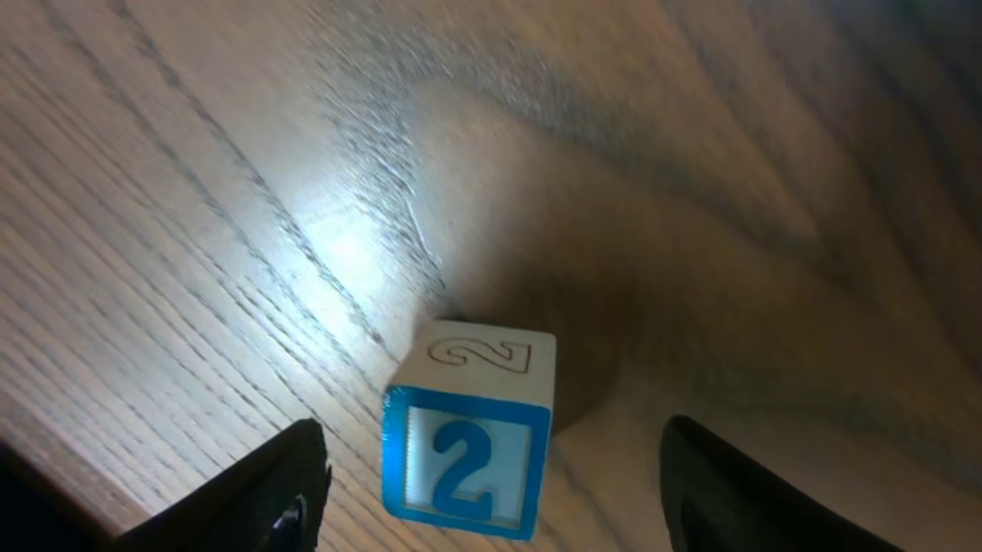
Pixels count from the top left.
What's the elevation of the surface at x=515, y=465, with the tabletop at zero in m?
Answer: 0.031 m
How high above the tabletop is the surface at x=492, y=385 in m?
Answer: 0.026 m
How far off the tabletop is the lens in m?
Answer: 0.103 m
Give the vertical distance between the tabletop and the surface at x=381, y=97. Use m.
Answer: 0.000 m
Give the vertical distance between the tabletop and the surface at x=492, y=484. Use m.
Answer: 0.030 m
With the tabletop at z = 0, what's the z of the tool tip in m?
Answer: 0.023 m
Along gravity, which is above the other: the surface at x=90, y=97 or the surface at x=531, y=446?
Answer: The surface at x=531, y=446
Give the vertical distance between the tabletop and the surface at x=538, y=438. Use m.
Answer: 0.031 m
